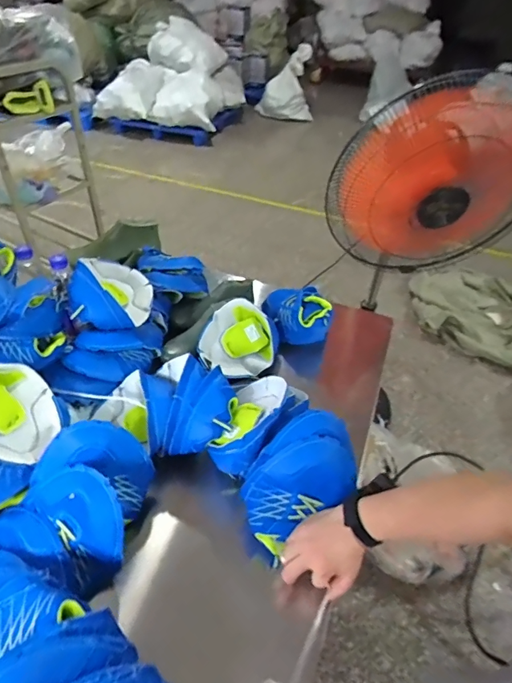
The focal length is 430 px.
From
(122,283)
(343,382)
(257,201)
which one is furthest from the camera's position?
(257,201)

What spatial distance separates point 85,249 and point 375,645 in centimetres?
134.9

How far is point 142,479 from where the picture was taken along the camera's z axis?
0.662m

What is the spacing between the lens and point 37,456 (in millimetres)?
617

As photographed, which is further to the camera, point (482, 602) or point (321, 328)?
point (482, 602)

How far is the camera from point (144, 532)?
0.688m

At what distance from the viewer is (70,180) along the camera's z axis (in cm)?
149.0

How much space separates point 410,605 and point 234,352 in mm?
968

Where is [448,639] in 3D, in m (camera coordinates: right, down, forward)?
(0.545, 0.843, 1.232)

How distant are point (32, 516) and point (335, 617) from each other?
1011 mm

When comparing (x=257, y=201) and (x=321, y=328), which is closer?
(x=321, y=328)

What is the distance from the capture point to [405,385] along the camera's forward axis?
197.3cm

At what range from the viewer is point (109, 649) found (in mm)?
462

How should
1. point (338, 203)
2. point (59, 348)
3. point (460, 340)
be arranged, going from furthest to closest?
point (460, 340) > point (338, 203) > point (59, 348)

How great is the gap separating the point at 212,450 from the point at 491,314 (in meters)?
1.862

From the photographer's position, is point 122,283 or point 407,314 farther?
point 407,314

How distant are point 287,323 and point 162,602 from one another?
572 millimetres

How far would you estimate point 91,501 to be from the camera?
22.24 inches

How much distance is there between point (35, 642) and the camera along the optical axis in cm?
43.9

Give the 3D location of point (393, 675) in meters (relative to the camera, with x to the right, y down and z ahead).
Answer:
(0.369, 0.896, 1.167)

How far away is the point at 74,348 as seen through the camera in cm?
77.2

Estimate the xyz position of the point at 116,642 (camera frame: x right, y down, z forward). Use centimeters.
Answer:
(-15.6, 33.3, 47.3)

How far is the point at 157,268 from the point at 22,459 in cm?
55.8
